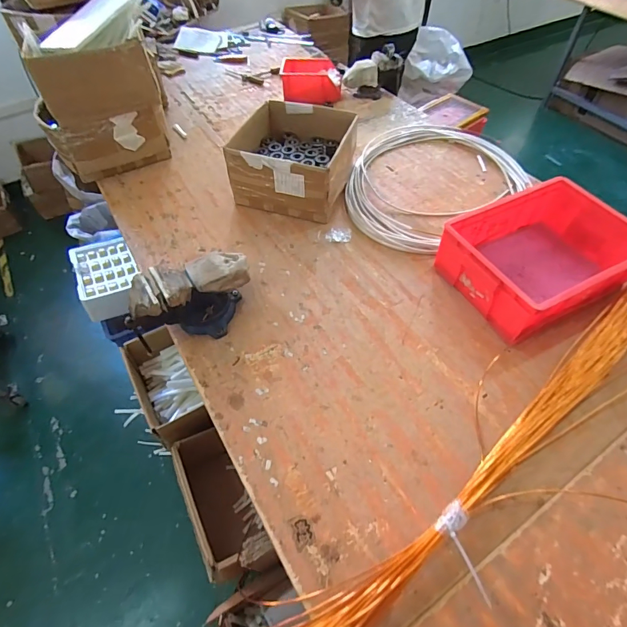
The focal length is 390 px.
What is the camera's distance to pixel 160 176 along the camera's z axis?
129.9cm

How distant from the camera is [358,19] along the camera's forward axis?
2.08 m

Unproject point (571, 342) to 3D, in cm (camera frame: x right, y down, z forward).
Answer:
(58.6, 6.5, 87.4)

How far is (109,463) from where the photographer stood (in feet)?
4.67

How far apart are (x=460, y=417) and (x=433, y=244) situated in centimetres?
49.3

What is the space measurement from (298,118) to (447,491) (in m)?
1.16

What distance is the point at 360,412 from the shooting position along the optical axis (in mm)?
791

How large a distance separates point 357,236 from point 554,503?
0.76 m

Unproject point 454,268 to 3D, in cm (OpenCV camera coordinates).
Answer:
(35.0, -11.1, 95.4)

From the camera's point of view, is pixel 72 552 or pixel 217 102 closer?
pixel 72 552

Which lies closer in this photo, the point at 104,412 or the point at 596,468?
the point at 596,468

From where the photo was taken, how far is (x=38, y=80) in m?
1.05

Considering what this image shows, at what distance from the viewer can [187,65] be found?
72.50 inches

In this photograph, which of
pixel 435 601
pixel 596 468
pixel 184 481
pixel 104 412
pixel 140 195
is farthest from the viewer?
pixel 104 412

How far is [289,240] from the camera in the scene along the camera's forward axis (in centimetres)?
110.3

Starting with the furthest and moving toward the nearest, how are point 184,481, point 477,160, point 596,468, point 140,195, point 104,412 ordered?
1. point 104,412
2. point 477,160
3. point 140,195
4. point 184,481
5. point 596,468

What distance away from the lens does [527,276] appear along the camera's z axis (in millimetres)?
1013

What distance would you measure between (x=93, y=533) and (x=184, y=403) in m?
0.64

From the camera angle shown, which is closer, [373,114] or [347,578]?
[347,578]

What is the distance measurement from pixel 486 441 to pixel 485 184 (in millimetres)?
881

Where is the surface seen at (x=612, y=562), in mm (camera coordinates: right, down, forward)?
(495, 412, 638)

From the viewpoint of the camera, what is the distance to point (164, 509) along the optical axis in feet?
4.35

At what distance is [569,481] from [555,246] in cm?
65.1
